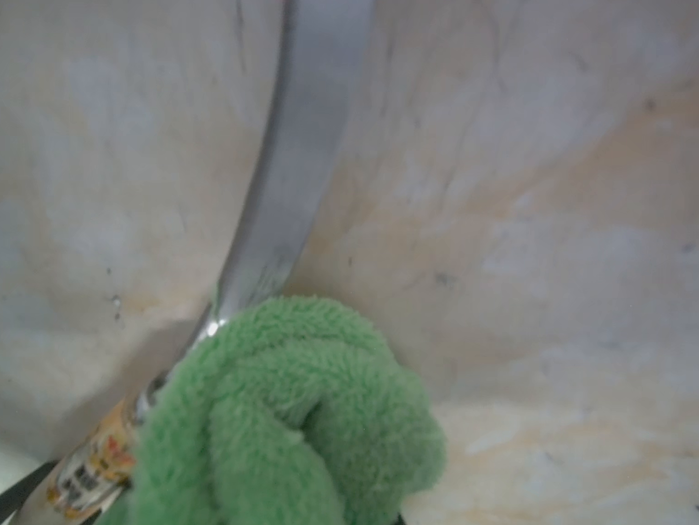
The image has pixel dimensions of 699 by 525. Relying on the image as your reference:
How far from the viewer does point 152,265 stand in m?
0.082

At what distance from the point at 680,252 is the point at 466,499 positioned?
10.3cm

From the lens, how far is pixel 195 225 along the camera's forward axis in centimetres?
7.6

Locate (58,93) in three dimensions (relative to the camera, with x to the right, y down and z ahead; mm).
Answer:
(-65, -35, 64)

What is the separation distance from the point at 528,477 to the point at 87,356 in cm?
16.2

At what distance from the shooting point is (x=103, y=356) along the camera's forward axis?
0.098 metres

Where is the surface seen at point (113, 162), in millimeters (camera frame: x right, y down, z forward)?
(-58, -23, 70)

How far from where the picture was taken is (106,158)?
2.75 inches

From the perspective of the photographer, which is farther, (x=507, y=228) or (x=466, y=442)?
(x=466, y=442)

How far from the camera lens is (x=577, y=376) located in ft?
0.301

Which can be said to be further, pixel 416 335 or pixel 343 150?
pixel 416 335

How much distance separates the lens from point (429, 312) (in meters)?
0.085

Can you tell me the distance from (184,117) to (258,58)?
0.020m

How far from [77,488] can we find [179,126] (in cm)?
11.1

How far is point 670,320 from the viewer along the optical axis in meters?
0.083

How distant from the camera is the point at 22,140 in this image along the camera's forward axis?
69 millimetres

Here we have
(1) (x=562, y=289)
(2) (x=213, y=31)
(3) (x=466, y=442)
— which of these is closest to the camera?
(2) (x=213, y=31)

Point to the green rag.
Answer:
(282,419)
